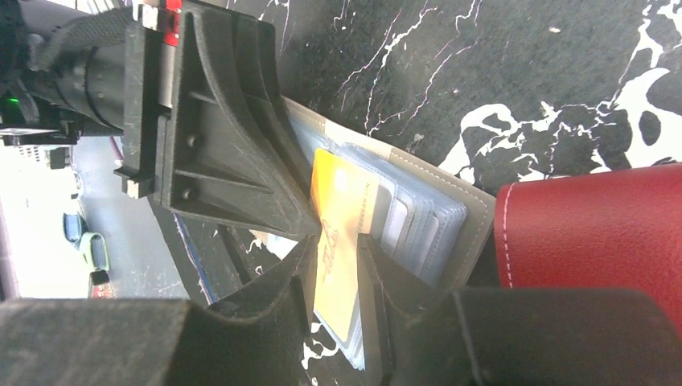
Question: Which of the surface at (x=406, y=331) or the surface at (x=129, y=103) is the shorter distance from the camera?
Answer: the surface at (x=406, y=331)

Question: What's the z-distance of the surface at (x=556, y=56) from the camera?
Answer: 11.7 centimetres

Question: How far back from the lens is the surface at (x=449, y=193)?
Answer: 14.6 centimetres

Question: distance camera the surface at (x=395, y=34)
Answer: 16.0 centimetres

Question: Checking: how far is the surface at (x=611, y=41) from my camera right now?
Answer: 10.7 centimetres

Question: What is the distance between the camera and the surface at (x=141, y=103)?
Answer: 16.0 centimetres

